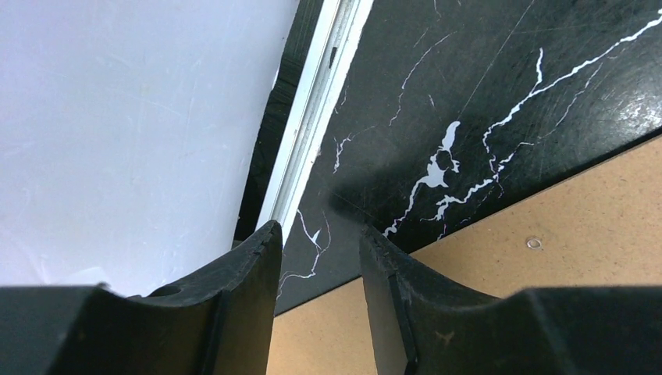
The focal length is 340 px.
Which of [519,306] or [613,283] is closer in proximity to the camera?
[519,306]

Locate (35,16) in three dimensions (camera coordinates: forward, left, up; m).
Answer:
(0.107, 0.093, 0.056)

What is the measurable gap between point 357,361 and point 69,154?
167 mm

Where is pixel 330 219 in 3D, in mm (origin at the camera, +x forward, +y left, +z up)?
(162, -3, -13)

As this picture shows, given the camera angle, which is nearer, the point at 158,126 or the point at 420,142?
the point at 420,142

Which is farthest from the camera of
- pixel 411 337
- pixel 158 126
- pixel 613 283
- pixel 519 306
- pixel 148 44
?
pixel 158 126

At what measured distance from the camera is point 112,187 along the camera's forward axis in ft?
0.537

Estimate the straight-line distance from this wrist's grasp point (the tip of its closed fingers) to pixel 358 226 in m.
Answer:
0.018

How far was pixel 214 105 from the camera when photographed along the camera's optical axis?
18.3 centimetres

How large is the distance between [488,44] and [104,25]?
13.6 centimetres

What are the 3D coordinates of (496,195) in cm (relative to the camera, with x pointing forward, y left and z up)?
(11.9, -6.1, -0.2)

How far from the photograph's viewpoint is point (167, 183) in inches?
7.54

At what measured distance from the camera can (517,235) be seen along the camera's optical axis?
118 mm

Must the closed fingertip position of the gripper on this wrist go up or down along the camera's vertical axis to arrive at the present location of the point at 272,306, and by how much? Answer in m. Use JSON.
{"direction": "down", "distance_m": 0.025}

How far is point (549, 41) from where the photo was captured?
9.9cm

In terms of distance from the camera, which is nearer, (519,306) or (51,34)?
(519,306)

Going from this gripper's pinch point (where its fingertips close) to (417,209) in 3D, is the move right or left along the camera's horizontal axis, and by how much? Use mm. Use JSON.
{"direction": "right", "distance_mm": 40}

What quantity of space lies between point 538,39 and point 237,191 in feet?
0.621

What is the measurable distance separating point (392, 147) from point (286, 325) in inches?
5.00

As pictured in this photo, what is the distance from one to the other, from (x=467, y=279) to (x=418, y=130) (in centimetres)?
6.1

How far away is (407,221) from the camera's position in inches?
5.51

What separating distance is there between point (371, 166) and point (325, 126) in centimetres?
2.7

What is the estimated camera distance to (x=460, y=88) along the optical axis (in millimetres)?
116

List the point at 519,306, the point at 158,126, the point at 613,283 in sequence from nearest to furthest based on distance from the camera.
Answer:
1. the point at 519,306
2. the point at 613,283
3. the point at 158,126

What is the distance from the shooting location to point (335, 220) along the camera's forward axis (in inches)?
6.31

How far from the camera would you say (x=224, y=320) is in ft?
0.220

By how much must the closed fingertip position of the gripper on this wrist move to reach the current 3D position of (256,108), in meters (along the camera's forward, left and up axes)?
(0.041, 0.036, 0.064)
